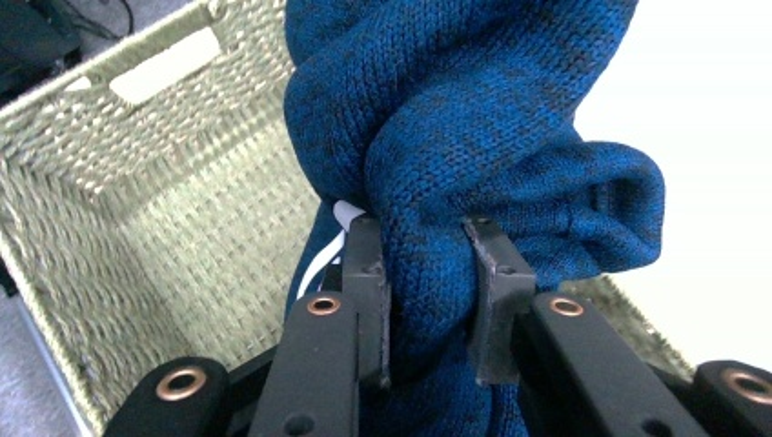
Query: Where should a text box go to avoid covering the cut-out handle, left or right?
Result: right
Query: The cut-out handle should sit in the middle of the final image. Trimming is not allowed, only adding canvas: which side, right or left?
Result: left
